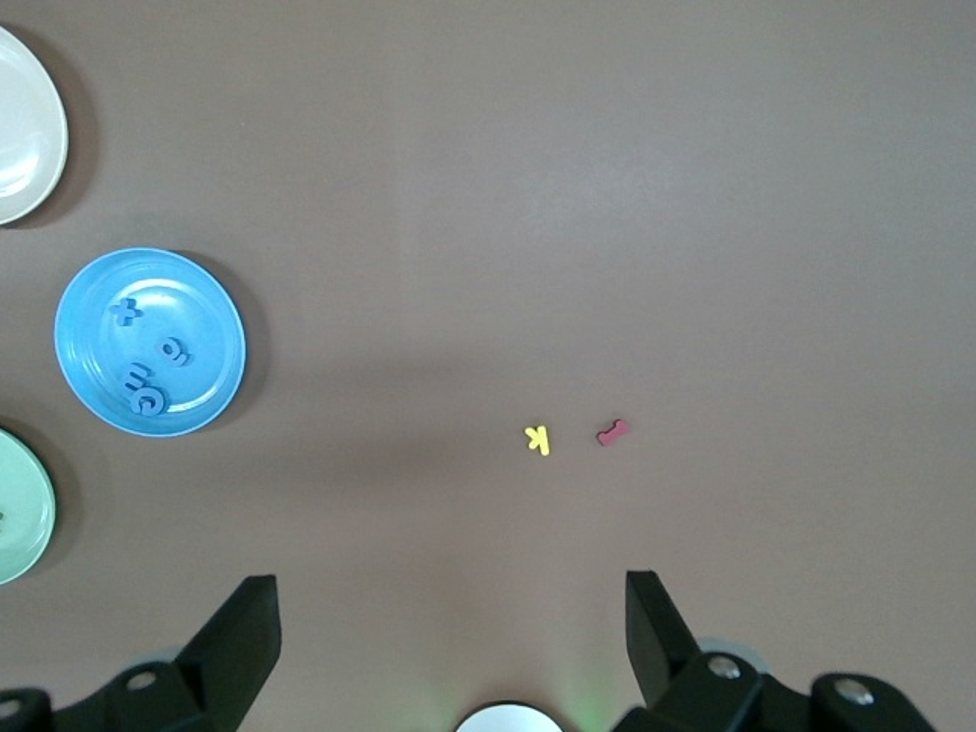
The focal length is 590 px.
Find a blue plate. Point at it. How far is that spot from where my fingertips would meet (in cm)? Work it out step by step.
Where the fingertips would meet: at (452, 583), depth ≈ 16.4 cm
Blue plate: at (208, 328), depth ≈ 62.2 cm
Forward = object depth − fingertip depth = 62.2 − 16.4 = 45.8 cm
Right of the fingertips ≈ -28.9 cm
Down from the fingertips ≈ -10.2 cm
Total distance = √(forward² + right² + down²) = √(45.8² + (-28.9)² + (-10.2)²) = 55.1 cm
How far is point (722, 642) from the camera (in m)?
0.70
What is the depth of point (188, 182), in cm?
60.3
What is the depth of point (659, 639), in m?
0.12
